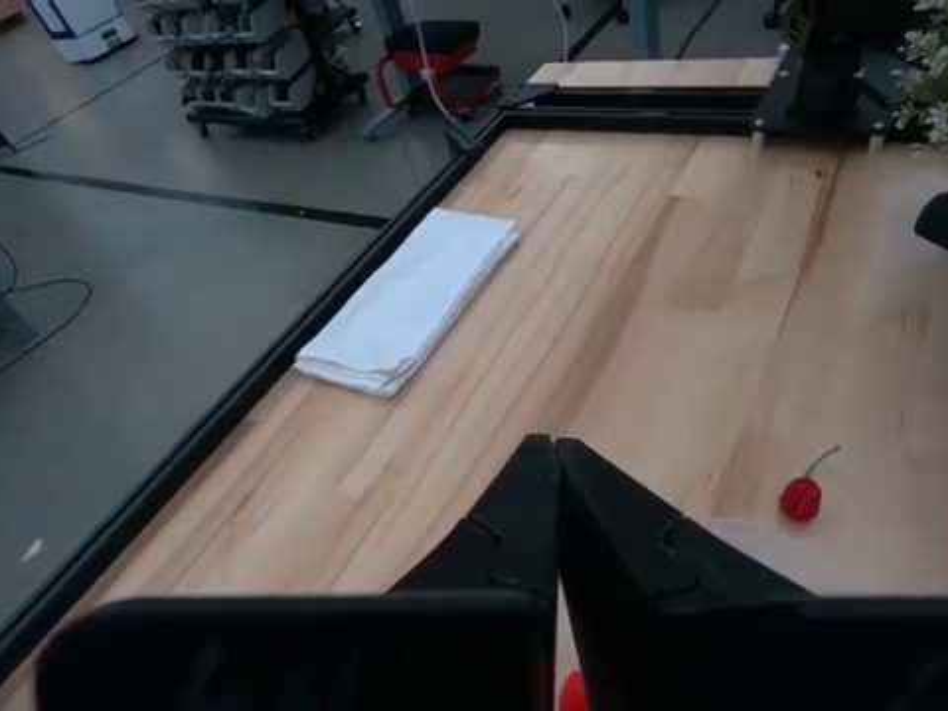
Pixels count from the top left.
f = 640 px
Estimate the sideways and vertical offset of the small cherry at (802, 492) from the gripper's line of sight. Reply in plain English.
169 mm right and 144 mm down in the gripper's own frame.
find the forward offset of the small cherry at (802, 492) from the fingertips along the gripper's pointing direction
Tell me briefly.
228 mm more.
